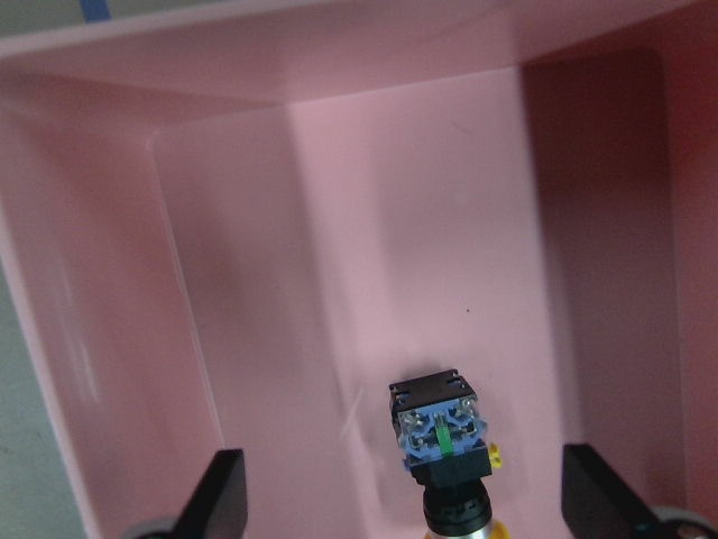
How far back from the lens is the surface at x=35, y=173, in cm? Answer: Its depth is about 13.4 cm.
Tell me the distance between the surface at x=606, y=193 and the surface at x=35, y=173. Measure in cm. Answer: Close to 21.3 cm.
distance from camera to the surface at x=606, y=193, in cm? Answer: It's roughly 22.8 cm from the lens.
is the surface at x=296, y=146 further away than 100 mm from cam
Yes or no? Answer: Yes
